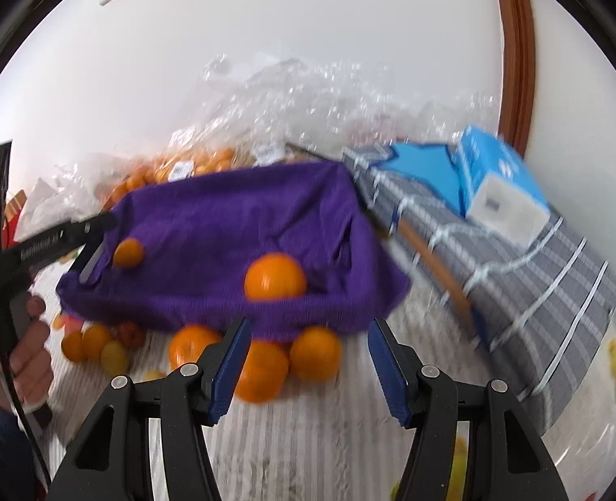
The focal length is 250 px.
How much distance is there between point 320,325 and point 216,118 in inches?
15.78

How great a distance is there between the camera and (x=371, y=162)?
24.1 centimetres

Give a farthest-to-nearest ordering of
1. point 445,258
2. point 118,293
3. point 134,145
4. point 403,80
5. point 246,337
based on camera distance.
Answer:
point 134,145
point 403,80
point 118,293
point 445,258
point 246,337

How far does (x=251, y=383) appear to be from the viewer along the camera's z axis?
11.6cm

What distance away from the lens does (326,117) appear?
362 mm

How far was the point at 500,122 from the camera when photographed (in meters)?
0.36

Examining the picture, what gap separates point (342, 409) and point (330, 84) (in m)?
0.43

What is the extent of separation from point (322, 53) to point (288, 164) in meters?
0.24

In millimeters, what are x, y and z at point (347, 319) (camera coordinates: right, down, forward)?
(25, 42, 148)

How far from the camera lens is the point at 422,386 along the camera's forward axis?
0.07 meters

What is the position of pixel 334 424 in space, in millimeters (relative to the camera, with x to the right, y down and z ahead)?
(16, 101, 119)

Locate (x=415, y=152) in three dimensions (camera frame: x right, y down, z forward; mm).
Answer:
(134, -122, 273)

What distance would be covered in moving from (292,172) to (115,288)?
24.6cm

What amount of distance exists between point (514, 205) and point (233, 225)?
0.925 feet

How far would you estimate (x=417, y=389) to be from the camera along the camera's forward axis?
0.07 m

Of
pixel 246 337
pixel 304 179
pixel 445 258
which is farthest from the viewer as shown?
pixel 304 179

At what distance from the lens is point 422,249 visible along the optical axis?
0.18 metres

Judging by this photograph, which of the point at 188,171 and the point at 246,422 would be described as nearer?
the point at 246,422

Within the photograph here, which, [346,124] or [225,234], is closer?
[225,234]

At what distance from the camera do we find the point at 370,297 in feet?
0.48

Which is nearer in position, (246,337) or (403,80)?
(246,337)

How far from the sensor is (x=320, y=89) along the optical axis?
350mm

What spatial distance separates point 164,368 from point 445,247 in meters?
0.22
